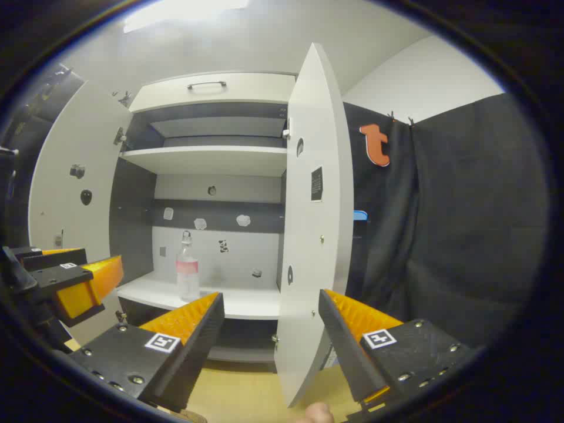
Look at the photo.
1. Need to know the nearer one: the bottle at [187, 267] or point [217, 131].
the bottle at [187, 267]
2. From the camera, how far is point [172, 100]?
37.4 centimeters
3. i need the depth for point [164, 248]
59.6 centimeters
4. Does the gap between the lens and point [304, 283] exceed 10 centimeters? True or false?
true
